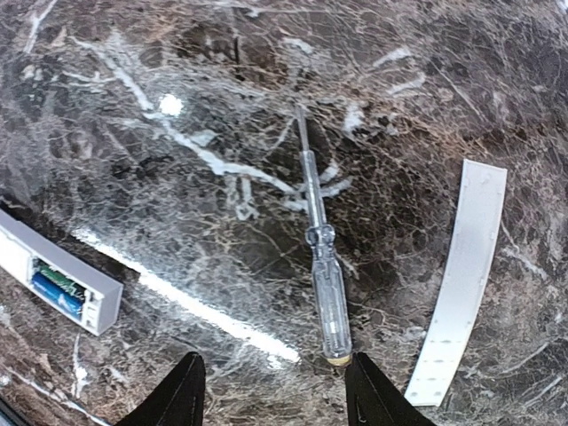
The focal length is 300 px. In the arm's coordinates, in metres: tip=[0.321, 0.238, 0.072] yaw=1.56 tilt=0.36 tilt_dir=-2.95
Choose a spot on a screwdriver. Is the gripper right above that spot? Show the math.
Screwdriver: at (326, 274)
Going straight down, the gripper lands at: (285, 303)
Gap right in the image ≈ 0.021 m
Gap up in the image ≈ 0.016 m
Image right, in the arm's axes = (cos(yaw), sin(yaw)) = (cos(1.56), sin(1.56)) = (0.011, 1.000)
Image up, in the arm's axes = (-sin(yaw), cos(yaw)) = (-1.000, 0.011)
Move = gap right × image right + gap up × image up = 0.021 × (0.011, 1.000) + 0.016 × (-1.000, 0.011) = (-0.016, 0.021) m
New position = tip + move = (0.321, 0.238) + (-0.016, 0.021) = (0.305, 0.259) m
Length of the move = √((-0.016)² + 0.021²) = 0.026 m
Lined up (within 0.02 m)? 0.026 ≥ 0.02, so no
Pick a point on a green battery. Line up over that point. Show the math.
Green battery: at (67, 286)
Going straight down, the gripper lands at: (285, 303)
Gap right in the image ≈ -0.121 m
Gap up in the image ≈ 0.007 m
Image right, in the arm's axes = (cos(yaw), sin(yaw)) = (cos(1.56), sin(1.56)) = (0.011, 1.000)
Image up, in the arm's axes = (-sin(yaw), cos(yaw)) = (-1.000, 0.011)
Move = gap right × image right + gap up × image up = -0.121 × (0.011, 1.000) + 0.007 × (-1.000, 0.011) = (-0.008, -0.121) m
New position = tip + move = (0.321, 0.238) + (-0.008, -0.121) = (0.313, 0.117) m
Length of the move = √((-0.008)² + (-0.121)²) = 0.121 m
Lined up before the move (within 0.02 m)? 0.121 ≥ 0.02, so no
